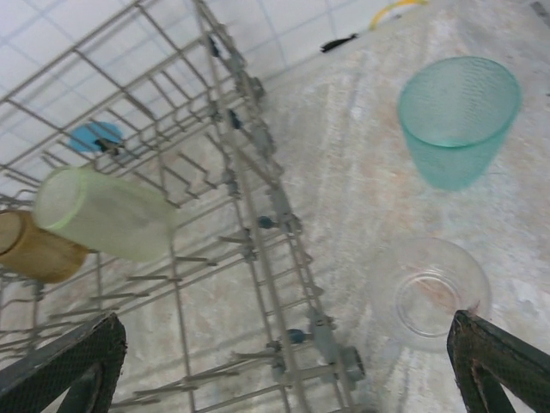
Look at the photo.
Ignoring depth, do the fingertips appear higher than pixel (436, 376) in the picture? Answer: Yes
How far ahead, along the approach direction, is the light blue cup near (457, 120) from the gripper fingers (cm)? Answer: 24.2 centimetres
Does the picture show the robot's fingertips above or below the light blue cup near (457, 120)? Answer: Below
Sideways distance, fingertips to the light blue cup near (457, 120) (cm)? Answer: Right 15.9 centimetres
